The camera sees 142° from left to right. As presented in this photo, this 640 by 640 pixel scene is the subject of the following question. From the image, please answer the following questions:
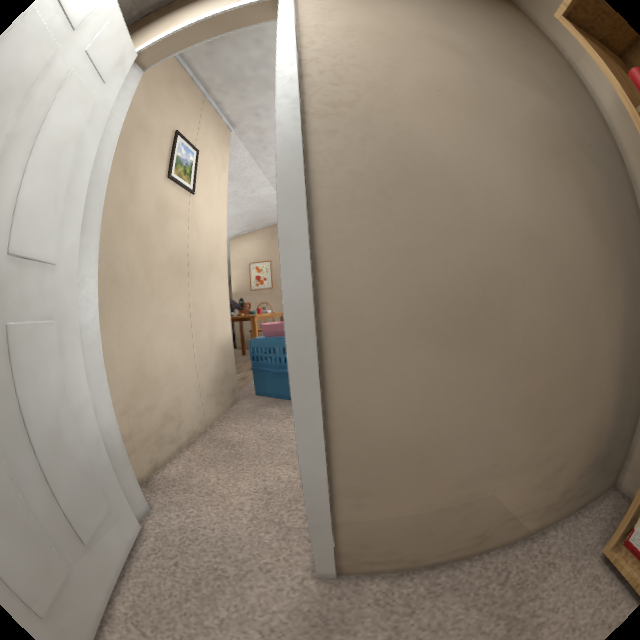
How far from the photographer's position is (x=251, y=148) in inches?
98.97

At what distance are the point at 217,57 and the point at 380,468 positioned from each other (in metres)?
2.488

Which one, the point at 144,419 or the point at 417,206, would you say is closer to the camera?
the point at 417,206

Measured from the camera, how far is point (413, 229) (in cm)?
42.6

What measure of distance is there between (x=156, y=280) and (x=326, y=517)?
4.443 feet

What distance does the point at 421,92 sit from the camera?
39.9 centimetres

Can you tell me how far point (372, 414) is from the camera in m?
0.452

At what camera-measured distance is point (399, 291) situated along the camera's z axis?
435 mm

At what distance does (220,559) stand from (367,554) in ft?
1.556

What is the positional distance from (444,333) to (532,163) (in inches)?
18.95

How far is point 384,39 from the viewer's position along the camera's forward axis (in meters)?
0.392

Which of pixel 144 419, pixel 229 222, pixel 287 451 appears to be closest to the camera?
pixel 144 419

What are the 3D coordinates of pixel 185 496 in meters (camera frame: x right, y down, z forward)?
(-0.592, 0.777, 0.841)

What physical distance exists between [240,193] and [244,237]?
68.77 inches

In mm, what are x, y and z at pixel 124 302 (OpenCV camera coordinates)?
(-917, -82, 968)

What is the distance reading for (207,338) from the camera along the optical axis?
1.744m

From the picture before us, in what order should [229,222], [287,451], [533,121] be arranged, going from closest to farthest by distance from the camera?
1. [533,121]
2. [287,451]
3. [229,222]

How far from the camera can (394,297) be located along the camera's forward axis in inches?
17.21

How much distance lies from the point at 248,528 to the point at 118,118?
5.534 feet

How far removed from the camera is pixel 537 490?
1.355ft

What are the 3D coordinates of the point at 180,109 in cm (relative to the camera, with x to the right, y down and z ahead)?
(-98.8, -149.1, 120.3)

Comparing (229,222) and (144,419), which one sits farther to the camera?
(229,222)

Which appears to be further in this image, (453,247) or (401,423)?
(401,423)
